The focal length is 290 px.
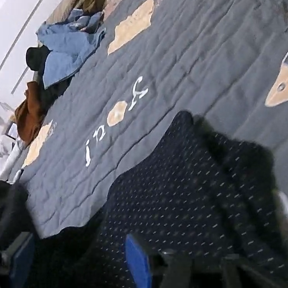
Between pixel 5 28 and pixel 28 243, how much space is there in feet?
6.181

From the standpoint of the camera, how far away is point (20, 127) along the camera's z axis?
117.4 centimetres

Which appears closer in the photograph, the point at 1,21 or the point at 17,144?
the point at 17,144

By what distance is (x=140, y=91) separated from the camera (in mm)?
521

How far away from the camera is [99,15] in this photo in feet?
4.093

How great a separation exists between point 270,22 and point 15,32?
171.9 cm

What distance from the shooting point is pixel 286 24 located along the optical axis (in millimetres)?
293

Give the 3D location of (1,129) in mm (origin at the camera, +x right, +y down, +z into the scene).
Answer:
(-1112, -129, 2077)

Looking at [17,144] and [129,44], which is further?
[17,144]

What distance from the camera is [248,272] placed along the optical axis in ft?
0.252

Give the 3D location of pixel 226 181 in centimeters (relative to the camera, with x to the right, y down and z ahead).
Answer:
(6.9, 2.9, 22.8)

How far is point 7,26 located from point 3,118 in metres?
0.777

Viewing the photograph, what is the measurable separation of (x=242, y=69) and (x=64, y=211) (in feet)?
1.291

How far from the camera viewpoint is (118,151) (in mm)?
475

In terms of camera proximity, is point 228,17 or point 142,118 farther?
point 142,118

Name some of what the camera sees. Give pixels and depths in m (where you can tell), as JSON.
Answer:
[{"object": "grey quilted bed cover", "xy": [231, 38], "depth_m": 0.371}, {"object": "navy dotted garment", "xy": [185, 190]}]

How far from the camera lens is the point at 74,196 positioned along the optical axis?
20.62 inches

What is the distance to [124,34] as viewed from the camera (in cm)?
81.0
